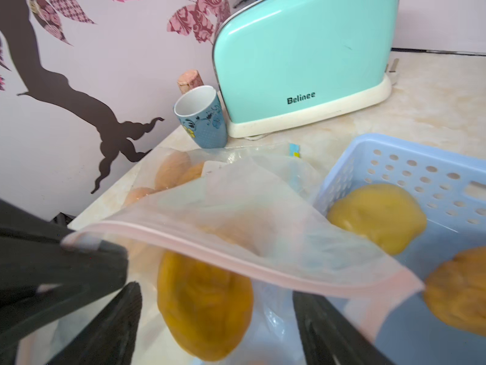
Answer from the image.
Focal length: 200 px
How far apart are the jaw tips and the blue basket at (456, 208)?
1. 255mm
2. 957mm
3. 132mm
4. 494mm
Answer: 1. 255mm
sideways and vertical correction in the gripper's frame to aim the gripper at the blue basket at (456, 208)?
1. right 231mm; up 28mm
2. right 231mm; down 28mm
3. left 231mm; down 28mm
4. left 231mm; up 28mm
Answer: 2. right 231mm; down 28mm
